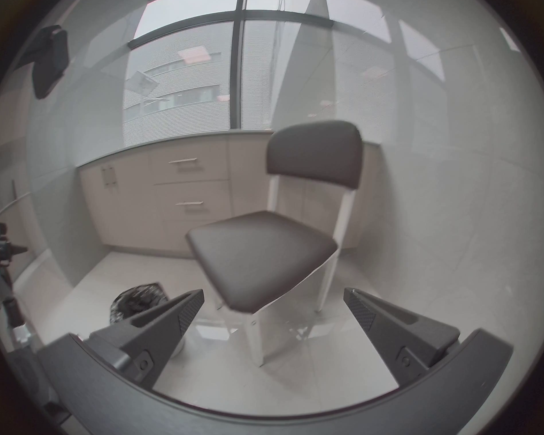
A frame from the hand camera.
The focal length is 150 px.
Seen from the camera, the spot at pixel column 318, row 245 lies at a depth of 0.392 m.
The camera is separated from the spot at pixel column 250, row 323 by 0.257 m.
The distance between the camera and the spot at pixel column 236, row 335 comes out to 0.525 m.
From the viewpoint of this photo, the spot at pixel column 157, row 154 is 0.615 m away.
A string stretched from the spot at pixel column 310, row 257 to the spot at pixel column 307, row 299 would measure 0.503 m.
